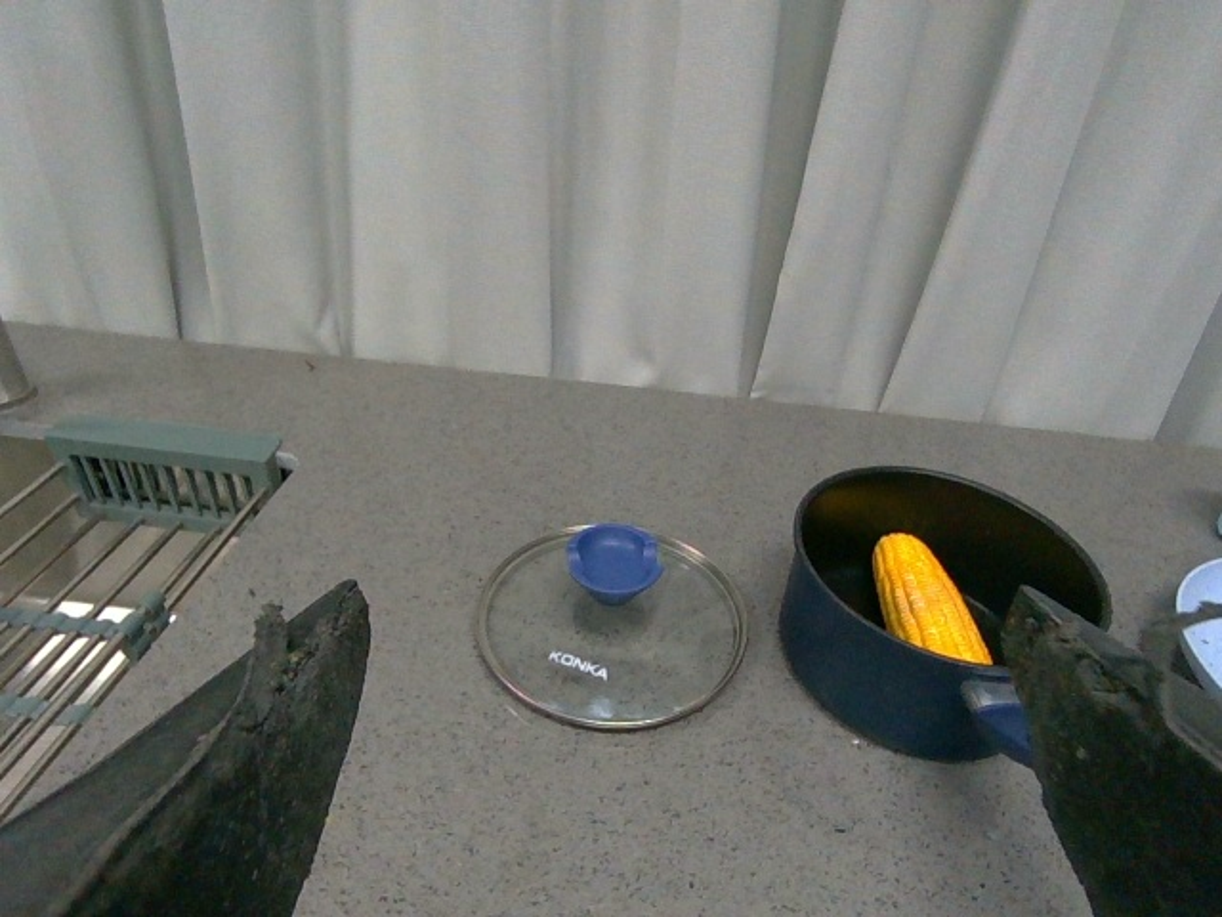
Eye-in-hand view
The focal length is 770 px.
Q: Getting the lid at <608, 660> to the corn means moving it which way on screen, right or left?
A: right
Q: I need to know whether the lid is too wide for fingers that open to 300 millimeters. Is it? (yes/no)
A: No
Q: Relative to the lid, tell me if the pot at <919, 702> is right or left in the image.
A: right
